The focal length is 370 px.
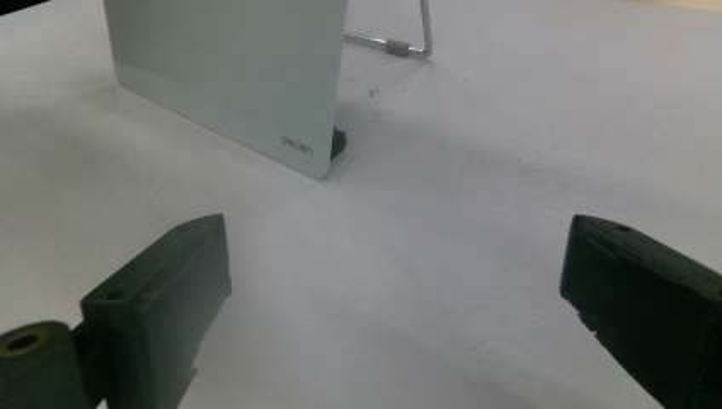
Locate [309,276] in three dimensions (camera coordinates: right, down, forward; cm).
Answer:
(-2.1, 3.0, 15.4)

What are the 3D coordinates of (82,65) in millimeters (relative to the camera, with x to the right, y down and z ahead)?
(-237, -118, 314)

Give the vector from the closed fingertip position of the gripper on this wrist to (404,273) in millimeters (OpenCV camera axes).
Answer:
(9, 22, 39)

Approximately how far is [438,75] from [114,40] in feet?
0.765

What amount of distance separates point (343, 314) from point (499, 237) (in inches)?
2.91

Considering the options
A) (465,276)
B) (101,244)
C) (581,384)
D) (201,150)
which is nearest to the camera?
(581,384)

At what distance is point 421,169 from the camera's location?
0.191m

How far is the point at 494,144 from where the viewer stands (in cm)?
20.0

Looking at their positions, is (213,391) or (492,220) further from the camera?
(492,220)

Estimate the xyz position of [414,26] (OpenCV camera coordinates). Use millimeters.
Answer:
(46, -152, 315)

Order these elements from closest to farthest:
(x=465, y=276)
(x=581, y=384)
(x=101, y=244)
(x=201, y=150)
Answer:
1. (x=581, y=384)
2. (x=465, y=276)
3. (x=101, y=244)
4. (x=201, y=150)

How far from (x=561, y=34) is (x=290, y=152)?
23.2cm

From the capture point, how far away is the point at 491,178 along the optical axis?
18.3cm

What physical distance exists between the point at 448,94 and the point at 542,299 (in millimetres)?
144

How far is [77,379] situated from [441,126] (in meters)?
0.196

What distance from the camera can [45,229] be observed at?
0.610 ft

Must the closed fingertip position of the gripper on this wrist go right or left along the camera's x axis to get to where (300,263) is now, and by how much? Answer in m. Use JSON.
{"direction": "left", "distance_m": 0.034}

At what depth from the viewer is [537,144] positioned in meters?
0.197

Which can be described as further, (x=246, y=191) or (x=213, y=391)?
(x=246, y=191)

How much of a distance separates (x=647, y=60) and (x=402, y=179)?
0.199 meters

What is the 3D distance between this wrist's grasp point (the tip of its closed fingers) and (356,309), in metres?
0.046

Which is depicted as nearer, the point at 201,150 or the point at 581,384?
the point at 581,384

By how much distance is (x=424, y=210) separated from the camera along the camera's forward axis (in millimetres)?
173

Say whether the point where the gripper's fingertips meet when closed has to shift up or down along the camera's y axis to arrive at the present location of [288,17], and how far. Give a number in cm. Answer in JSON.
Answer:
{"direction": "up", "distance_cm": 9.1}

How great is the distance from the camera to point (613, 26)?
284 millimetres

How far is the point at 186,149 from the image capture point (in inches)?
8.69

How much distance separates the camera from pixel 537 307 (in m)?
0.136
